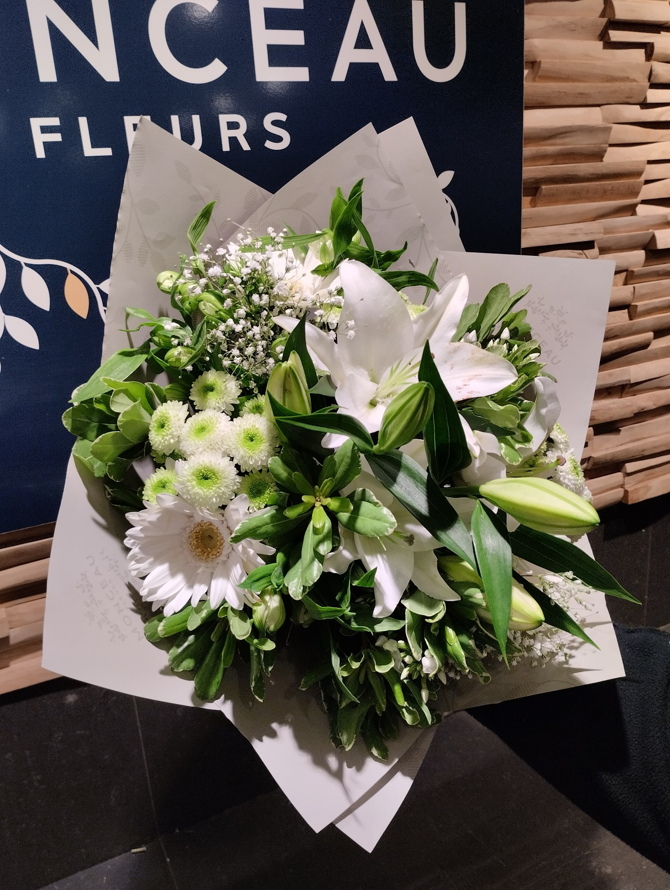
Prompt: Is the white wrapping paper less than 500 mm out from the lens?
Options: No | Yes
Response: No

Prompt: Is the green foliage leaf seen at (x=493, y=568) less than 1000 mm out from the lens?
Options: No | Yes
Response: Yes

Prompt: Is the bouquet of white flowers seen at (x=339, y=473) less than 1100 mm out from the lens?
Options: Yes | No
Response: Yes

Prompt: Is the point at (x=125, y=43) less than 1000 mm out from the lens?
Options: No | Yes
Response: Yes

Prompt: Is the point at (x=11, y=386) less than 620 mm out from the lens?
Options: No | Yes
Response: No

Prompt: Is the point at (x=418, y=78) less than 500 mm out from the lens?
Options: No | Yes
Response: No

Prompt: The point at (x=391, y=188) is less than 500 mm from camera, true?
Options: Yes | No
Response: No

